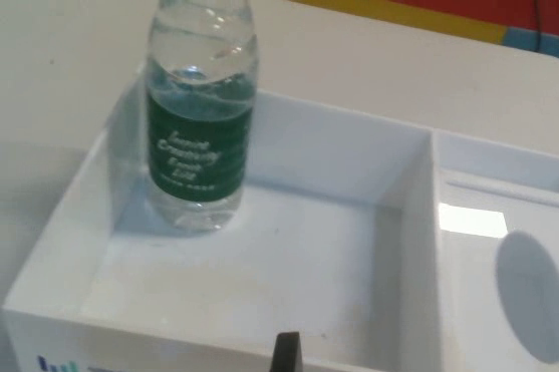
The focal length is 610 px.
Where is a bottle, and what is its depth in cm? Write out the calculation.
Position in the image: (202, 67)
Endpoints: (148, 115), (251, 115)
Span in the image = 251 - 148 = 103 px
Actual span ~ 5.7 cm
Distance = focal length * actual span / span in the image = 610 * 5.7 / 103 = 33.8 cm
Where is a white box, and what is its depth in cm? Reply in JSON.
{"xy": [382, 238], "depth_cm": 43.4}
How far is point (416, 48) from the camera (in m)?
0.64
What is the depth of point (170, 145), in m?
0.34
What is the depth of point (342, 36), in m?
0.62
